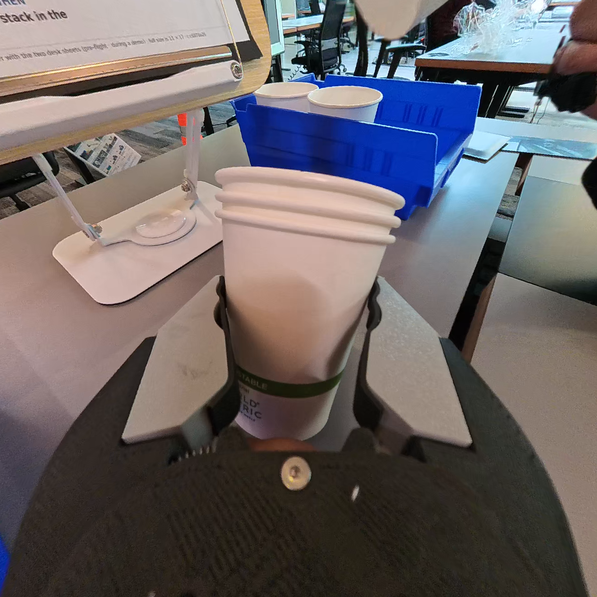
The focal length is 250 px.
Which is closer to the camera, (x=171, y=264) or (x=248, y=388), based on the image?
(x=248, y=388)

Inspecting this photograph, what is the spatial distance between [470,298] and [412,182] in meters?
0.141

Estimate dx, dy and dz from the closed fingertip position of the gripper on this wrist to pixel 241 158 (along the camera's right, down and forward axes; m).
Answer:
(-0.108, -0.250, 0.322)

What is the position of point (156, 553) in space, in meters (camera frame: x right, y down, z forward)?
(-0.023, 0.041, 0.040)

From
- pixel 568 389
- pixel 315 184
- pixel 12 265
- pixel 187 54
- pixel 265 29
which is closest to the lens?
pixel 315 184

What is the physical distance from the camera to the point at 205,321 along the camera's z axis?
95 millimetres

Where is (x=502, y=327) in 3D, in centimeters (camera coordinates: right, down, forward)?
(17.8, 2.5, 21.8)

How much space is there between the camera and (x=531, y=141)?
1.546 feet

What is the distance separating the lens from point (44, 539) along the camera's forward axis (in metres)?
0.044

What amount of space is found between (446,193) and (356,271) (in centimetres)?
35.7

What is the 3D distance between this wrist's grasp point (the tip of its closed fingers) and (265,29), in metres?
0.285

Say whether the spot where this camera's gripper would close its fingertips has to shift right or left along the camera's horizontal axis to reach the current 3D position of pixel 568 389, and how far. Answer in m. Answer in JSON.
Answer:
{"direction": "right", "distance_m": 0.197}

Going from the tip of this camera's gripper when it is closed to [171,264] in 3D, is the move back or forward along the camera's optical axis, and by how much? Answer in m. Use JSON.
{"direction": "forward", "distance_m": 0.130}

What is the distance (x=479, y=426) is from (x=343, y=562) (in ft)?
0.148

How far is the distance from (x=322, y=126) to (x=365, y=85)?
206 millimetres

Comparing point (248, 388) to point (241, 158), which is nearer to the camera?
point (248, 388)

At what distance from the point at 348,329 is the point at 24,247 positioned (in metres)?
0.431

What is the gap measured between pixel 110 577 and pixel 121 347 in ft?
0.728

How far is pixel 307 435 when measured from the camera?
0.457ft

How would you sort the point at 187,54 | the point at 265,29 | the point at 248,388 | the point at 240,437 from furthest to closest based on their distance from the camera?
the point at 265,29
the point at 187,54
the point at 248,388
the point at 240,437

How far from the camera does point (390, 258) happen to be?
0.919 feet

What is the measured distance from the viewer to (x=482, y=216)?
0.326 meters

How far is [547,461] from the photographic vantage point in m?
0.155

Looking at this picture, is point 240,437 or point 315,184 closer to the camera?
point 240,437

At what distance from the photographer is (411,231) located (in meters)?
0.311

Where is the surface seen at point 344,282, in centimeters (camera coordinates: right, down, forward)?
(1.8, -0.6, 9.9)

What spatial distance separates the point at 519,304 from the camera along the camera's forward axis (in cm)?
23.3
